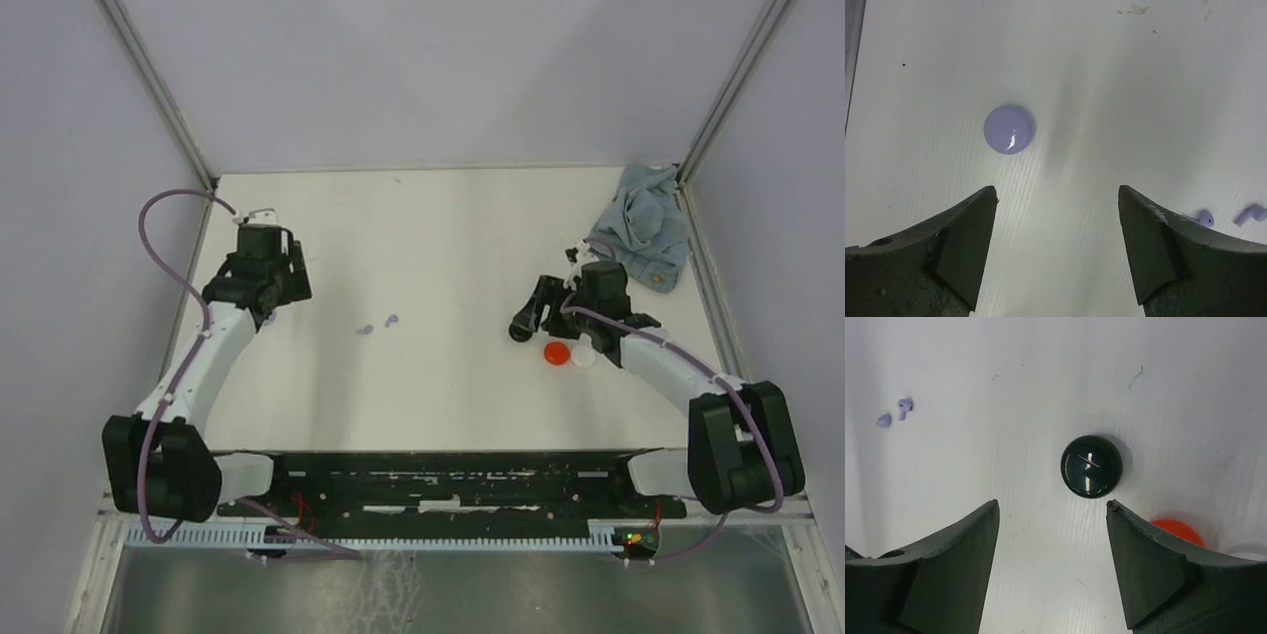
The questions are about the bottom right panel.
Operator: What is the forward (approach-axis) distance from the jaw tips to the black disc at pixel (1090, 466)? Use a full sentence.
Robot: Only counting the approach direction, the black disc at pixel (1090, 466) is forward of the fingertip plane by 5 centimeters.
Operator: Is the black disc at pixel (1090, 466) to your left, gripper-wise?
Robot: No
